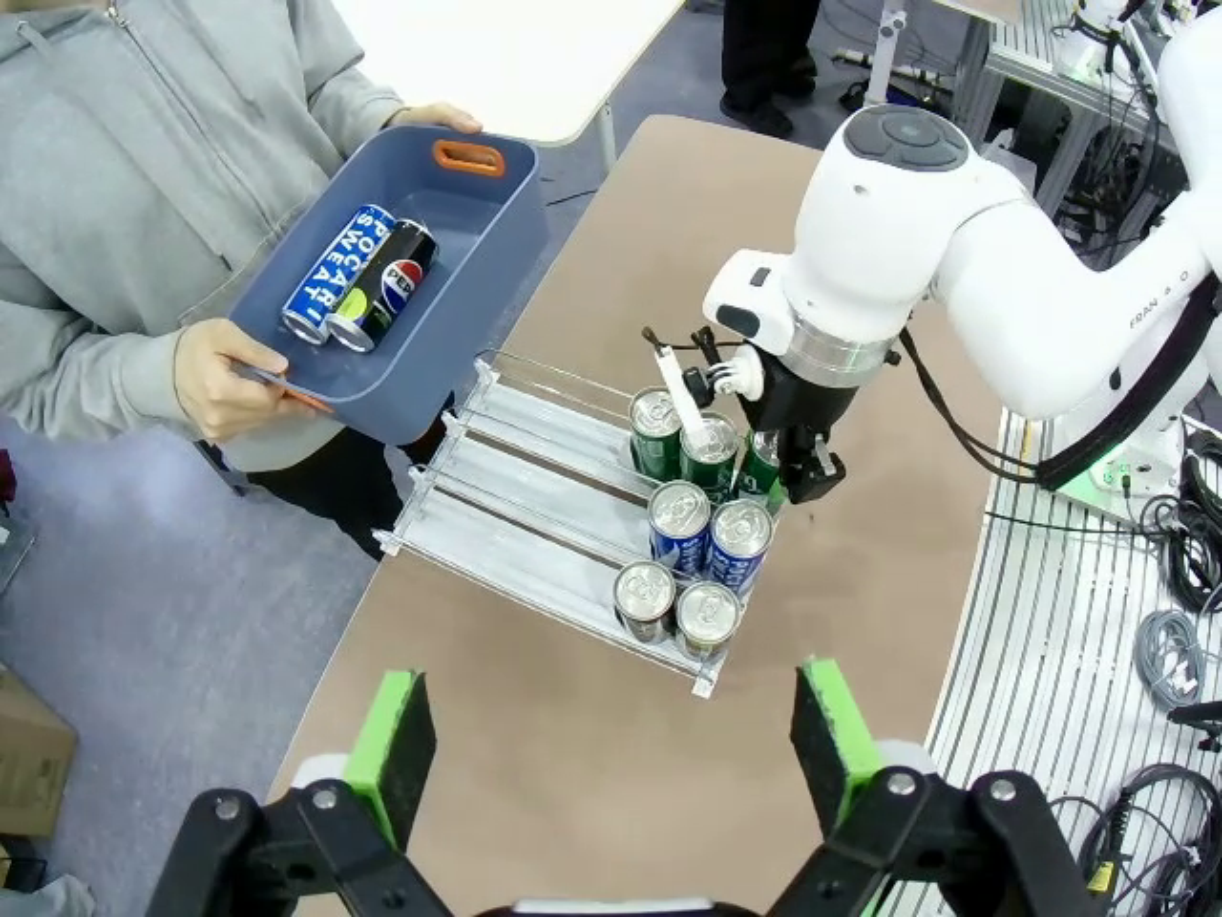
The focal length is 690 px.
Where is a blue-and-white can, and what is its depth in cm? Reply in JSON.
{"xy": [739, 533], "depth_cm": 55.4}
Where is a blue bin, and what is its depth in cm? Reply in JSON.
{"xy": [472, 190], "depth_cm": 62.6}
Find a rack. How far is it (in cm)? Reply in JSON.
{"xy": [527, 501], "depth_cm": 72.9}
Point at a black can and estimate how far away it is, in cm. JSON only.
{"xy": [396, 268], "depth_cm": 55.0}
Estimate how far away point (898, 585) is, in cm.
66.4
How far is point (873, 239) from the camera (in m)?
0.339
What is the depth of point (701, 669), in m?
0.633
